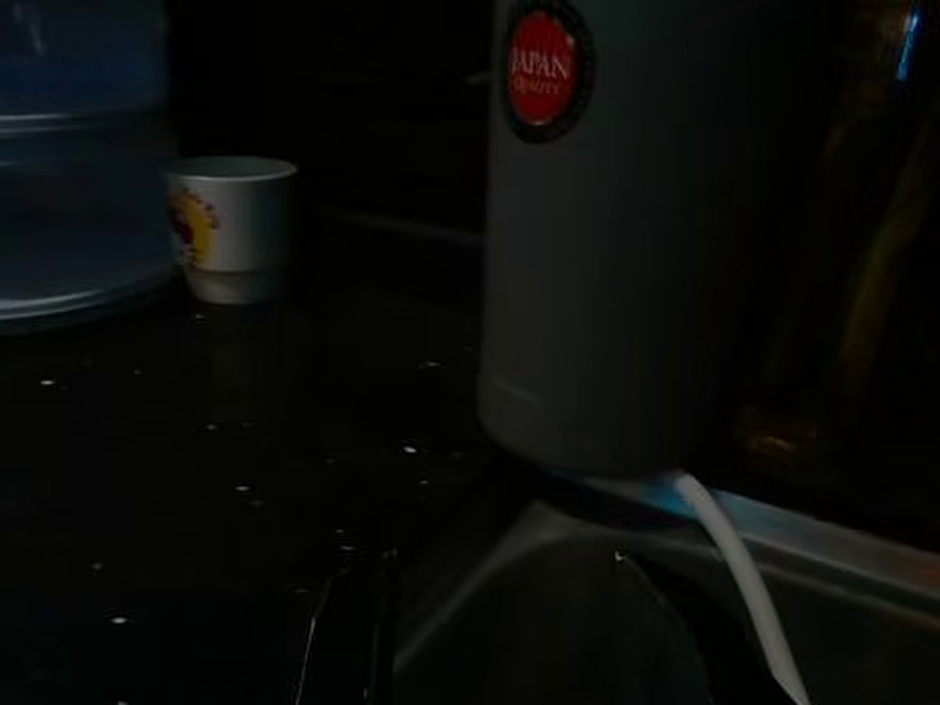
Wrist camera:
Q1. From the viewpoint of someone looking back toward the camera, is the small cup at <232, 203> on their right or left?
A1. Right.

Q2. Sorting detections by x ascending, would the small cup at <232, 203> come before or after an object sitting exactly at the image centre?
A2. Before.

